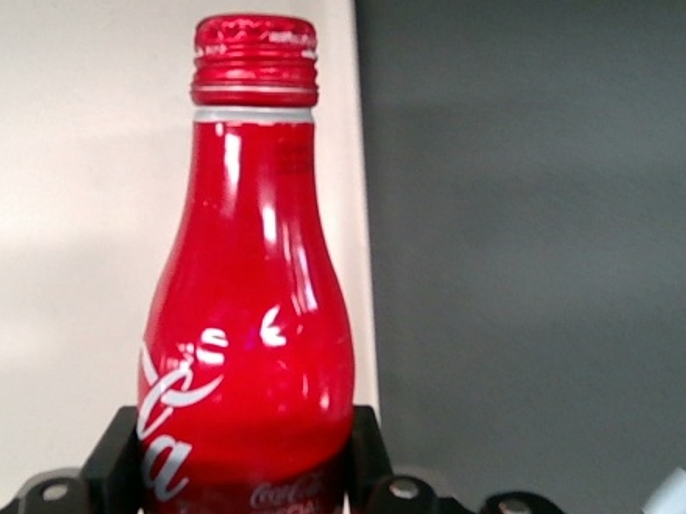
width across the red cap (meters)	0.024
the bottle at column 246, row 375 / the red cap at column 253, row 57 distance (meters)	0.063
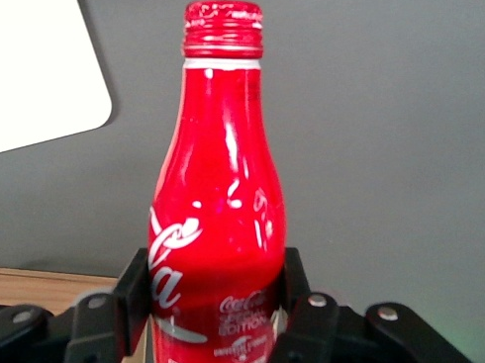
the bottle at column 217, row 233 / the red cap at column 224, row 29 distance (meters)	0.065
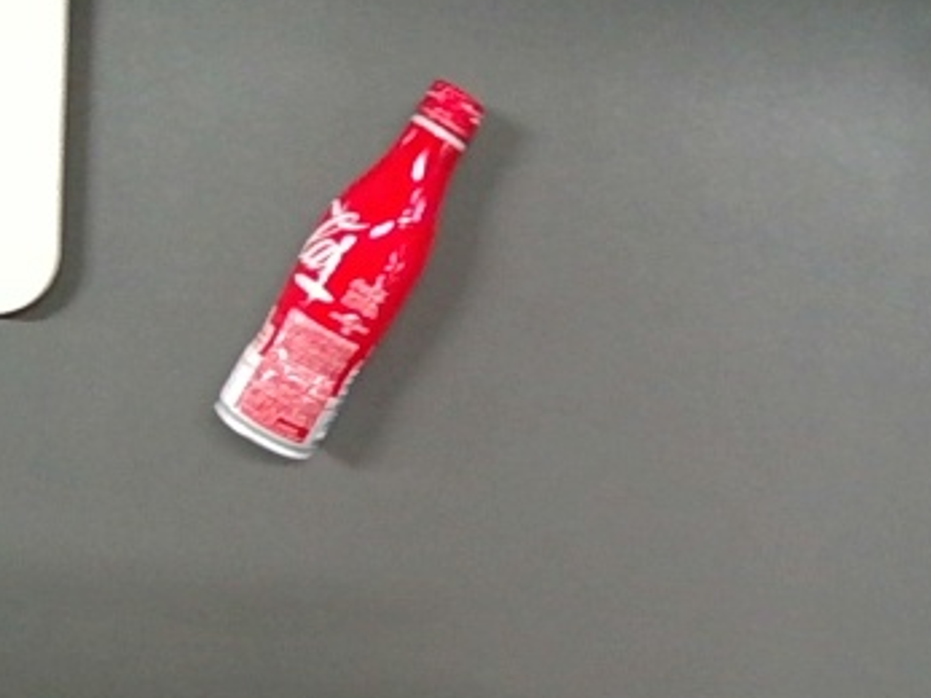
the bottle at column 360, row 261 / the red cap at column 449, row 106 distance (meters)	0.082
